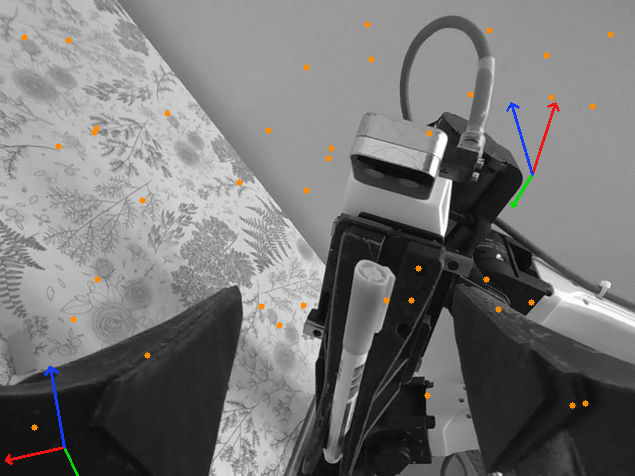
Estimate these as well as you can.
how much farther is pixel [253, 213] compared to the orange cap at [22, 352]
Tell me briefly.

About 13.1 in.

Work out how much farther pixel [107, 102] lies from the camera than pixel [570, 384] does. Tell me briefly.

By about 18.3 in.

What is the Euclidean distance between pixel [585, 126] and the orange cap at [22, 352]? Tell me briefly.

Roughly 27.0 in in a straight line.

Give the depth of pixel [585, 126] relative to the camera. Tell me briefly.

That's 22.5 in.

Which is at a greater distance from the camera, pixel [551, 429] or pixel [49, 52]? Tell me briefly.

Pixel [49, 52] lies farther out.

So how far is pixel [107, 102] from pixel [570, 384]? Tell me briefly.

Around 22.8 in.

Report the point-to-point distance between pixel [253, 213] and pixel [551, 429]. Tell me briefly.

That's roughly 23.7 in.

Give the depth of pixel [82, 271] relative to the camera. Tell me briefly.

15.7 in, roughly.

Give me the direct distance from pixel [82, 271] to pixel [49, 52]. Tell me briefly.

About 10.7 in, straight-line.

